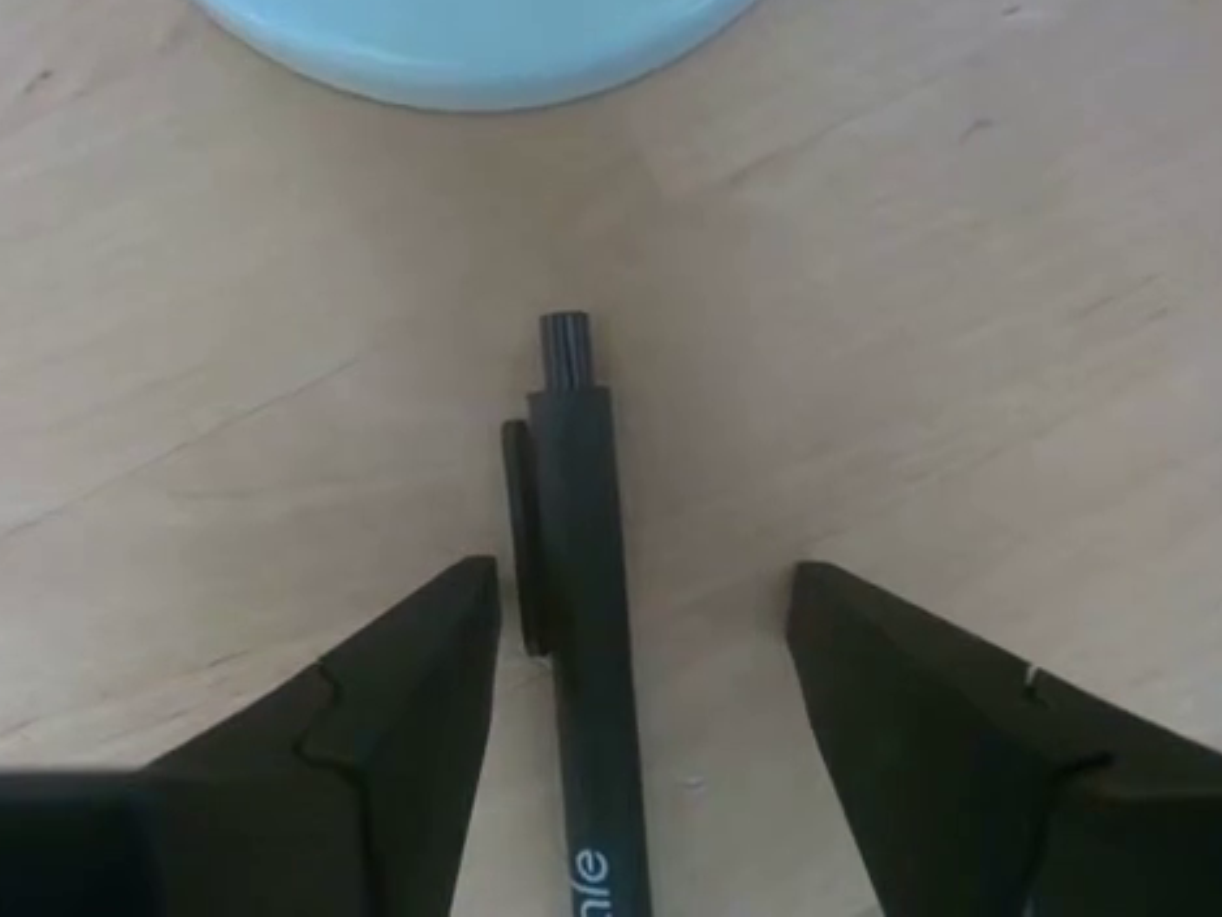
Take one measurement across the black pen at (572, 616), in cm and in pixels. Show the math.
Actual span ≈ 1.3 cm
Endpoints: (521, 621), (625, 612)
Apparent span = √((625 − 521)² + (621 − 612)²) = 104 px
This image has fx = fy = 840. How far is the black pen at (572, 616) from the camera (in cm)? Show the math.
Depth = focal length × actual span / apparent span = 840 × 1.3 / 104 = 10.5 cm
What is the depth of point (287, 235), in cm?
11.3
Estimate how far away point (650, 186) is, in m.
0.112
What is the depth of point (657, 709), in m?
0.110
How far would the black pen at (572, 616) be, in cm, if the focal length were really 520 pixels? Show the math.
Depth = focal length × actual span / apparent span = 520 × 1.3 / 104 = 6.5 cm
